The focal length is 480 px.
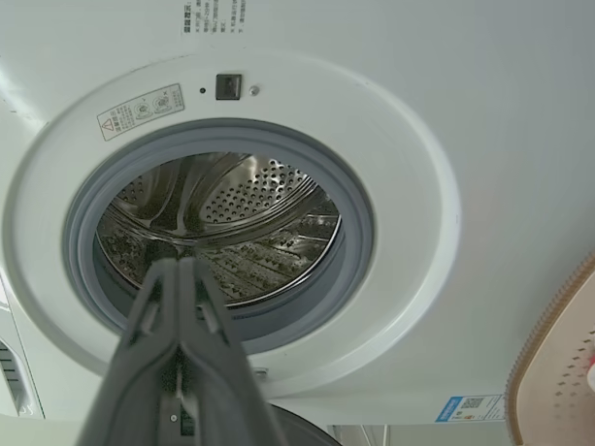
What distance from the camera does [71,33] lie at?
0.344 m

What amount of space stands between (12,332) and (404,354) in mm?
491

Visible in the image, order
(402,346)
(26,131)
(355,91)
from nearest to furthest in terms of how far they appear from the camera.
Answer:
(26,131) < (355,91) < (402,346)

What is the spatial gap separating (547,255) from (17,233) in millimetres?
565

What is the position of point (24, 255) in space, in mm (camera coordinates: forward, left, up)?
(467, 291, -33)

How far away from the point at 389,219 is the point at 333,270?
9.5 centimetres

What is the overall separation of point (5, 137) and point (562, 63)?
46.9 centimetres

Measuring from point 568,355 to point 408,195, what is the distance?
254 millimetres

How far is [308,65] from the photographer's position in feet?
1.363

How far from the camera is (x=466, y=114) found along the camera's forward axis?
18.16 inches

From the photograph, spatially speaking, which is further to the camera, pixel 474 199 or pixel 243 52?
pixel 474 199

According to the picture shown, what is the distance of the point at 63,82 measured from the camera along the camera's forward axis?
0.364m

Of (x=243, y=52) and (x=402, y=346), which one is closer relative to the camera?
(x=243, y=52)

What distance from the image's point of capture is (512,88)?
17.99 inches

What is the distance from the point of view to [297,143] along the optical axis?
46.3 cm

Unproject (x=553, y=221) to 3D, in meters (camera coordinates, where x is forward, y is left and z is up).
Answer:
(0.560, -0.251, 0.001)

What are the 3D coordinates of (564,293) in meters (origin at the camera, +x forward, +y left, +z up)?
(0.537, -0.252, -0.069)

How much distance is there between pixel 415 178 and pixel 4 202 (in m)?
0.402

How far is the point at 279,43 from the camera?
386mm

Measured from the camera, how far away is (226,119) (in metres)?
0.442

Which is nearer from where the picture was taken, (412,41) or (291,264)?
(412,41)

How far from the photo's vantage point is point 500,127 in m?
0.477

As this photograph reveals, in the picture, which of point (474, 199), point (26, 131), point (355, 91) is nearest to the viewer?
point (26, 131)
